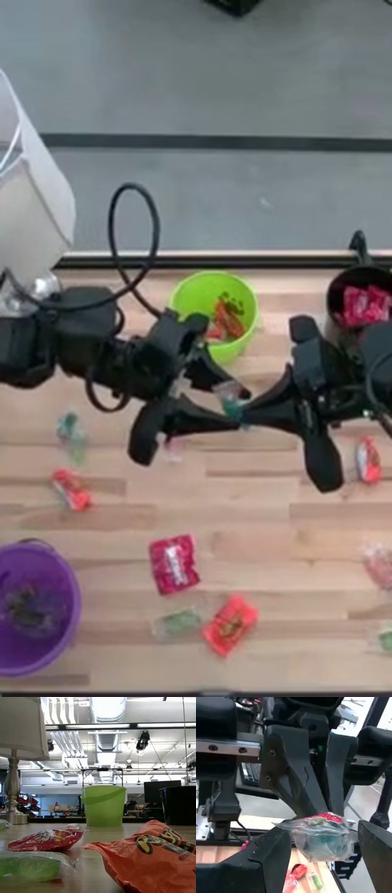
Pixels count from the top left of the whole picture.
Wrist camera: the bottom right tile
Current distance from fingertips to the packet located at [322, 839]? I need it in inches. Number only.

0.8

